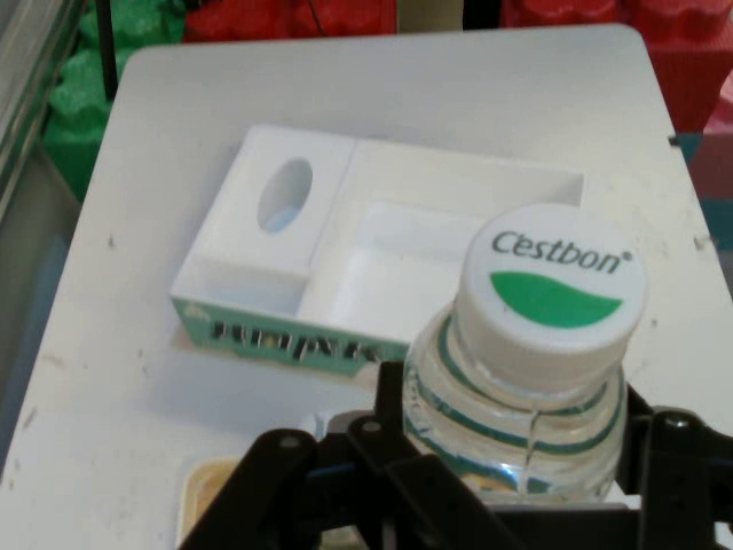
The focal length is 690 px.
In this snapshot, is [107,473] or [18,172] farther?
[18,172]

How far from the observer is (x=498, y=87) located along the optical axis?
2.504 feet

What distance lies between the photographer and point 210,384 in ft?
1.908

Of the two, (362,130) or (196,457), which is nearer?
(196,457)

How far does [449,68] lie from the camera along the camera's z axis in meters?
0.786

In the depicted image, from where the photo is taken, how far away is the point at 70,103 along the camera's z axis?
0.883m

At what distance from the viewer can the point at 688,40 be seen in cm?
92.0

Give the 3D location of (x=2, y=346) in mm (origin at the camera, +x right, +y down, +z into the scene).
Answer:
(-493, 98, 947)

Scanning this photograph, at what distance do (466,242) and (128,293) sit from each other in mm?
315

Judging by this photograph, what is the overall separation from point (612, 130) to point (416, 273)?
26.8 centimetres

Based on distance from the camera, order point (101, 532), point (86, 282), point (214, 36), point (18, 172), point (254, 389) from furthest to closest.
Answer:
point (214, 36) → point (18, 172) → point (86, 282) → point (254, 389) → point (101, 532)

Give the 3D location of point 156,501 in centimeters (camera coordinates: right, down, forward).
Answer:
(-16.0, 17.2, 52.9)

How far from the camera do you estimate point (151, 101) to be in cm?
79.0

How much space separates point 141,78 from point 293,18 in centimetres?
26.1

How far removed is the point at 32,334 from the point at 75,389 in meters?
0.496

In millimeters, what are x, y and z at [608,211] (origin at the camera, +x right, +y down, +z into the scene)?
(228, -60, 657)

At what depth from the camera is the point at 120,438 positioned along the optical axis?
56.0cm

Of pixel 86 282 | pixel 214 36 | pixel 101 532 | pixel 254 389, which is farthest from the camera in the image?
pixel 214 36

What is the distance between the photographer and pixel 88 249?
673mm

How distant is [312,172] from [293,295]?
0.115 meters

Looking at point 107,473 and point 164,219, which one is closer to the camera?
point 107,473

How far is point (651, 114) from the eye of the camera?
0.724m

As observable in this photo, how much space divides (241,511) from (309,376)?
47.1 centimetres
